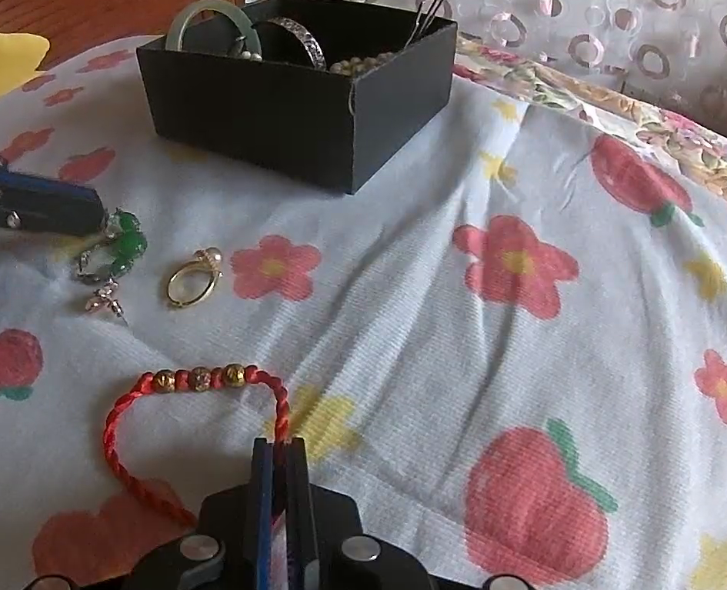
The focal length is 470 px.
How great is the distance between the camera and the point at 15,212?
13.2cm

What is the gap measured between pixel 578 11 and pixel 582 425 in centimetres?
196.2

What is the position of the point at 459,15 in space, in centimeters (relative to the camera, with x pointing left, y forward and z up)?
(-44.7, 171.0, 116.6)

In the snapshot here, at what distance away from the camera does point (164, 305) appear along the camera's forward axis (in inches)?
6.25

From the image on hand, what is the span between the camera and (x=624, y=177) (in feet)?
0.80

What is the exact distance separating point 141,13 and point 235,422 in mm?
1154

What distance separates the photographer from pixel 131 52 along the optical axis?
36.0 centimetres

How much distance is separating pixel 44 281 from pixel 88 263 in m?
0.02

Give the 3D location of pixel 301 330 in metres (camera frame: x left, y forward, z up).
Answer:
(0.021, 0.156, -0.012)

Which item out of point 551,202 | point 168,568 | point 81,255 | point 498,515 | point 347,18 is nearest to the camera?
point 168,568

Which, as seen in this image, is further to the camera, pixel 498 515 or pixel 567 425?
pixel 567 425

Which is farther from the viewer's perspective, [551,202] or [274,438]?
[551,202]

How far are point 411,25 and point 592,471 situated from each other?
24.6 centimetres

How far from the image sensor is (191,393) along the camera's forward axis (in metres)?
0.14

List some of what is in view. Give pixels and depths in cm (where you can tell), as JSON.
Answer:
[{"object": "black jewelry box", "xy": [282, 108], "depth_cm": 18.6}, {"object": "red cord bracelet", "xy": [198, 383]}, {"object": "gold ring", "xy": [191, 281]}, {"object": "small flower earring", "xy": [101, 301], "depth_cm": 15.5}]

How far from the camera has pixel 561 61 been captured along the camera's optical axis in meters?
1.68

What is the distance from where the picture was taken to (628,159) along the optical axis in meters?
0.25

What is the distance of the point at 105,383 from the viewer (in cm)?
13.5
